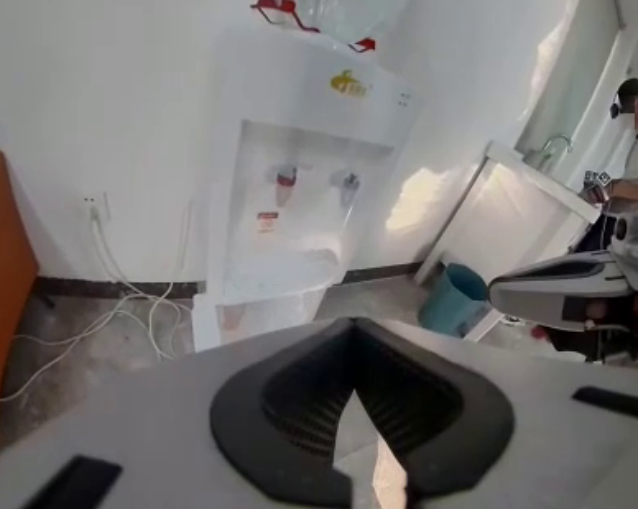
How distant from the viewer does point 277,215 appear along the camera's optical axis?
0.412 metres

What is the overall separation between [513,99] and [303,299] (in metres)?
1.129

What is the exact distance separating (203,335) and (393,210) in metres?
0.770

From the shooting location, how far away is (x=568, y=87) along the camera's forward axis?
0.903 metres

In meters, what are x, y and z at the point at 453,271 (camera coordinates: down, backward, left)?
(0.095, -1.021, -0.590)

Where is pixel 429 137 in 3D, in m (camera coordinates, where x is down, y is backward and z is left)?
(-0.390, -0.717, -0.373)

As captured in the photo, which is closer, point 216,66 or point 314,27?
point 314,27

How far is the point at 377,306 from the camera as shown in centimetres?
112.2

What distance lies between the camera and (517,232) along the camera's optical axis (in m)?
0.832

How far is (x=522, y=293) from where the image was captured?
149 mm

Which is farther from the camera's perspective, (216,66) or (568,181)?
(568,181)

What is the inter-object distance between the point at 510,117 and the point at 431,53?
1.936 ft

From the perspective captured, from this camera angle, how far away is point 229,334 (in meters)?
0.777

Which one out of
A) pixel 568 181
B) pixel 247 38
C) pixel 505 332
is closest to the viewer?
pixel 247 38

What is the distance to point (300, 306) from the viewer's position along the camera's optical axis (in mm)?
731

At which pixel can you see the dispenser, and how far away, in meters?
(306, 178), 0.381 meters

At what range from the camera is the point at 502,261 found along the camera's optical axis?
90.7cm

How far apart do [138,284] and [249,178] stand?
2.238 ft
